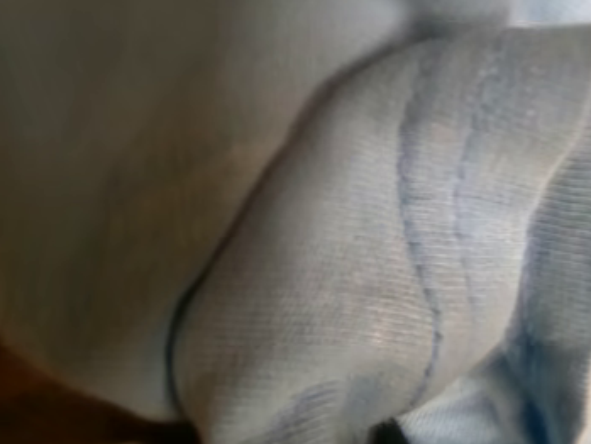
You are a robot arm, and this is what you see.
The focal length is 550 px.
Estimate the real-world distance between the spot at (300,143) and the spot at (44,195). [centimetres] Looks like 3.8 cm.
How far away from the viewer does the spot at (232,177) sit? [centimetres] Around 8.3 cm.
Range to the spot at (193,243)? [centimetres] 8.3 cm, roughly.
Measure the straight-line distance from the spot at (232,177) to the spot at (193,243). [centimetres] The distance is about 1.1 cm.
